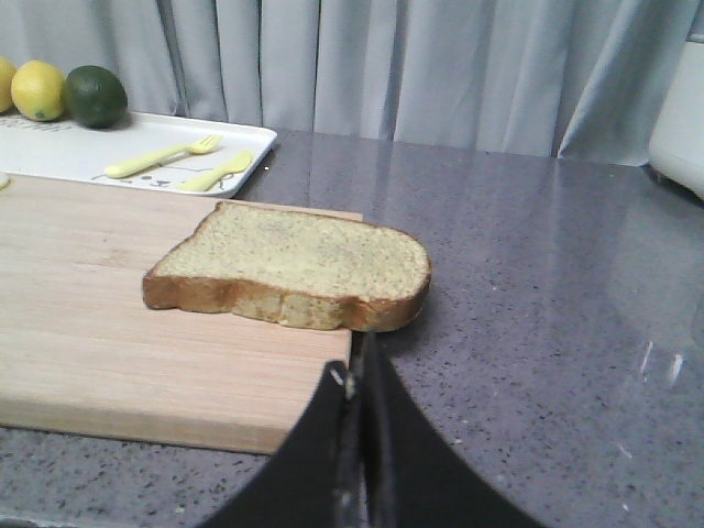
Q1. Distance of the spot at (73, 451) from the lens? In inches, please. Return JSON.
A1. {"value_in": 8.2}

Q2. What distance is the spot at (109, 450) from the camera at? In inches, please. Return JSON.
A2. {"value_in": 8.2}

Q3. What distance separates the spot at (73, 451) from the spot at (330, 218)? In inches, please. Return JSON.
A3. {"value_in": 8.0}

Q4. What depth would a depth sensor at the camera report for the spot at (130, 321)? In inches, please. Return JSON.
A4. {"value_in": 10.3}

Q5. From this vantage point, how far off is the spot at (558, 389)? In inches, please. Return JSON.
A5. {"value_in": 10.6}

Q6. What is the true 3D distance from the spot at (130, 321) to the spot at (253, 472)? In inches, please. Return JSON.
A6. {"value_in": 4.0}

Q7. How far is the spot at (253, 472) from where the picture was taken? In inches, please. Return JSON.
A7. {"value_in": 8.1}

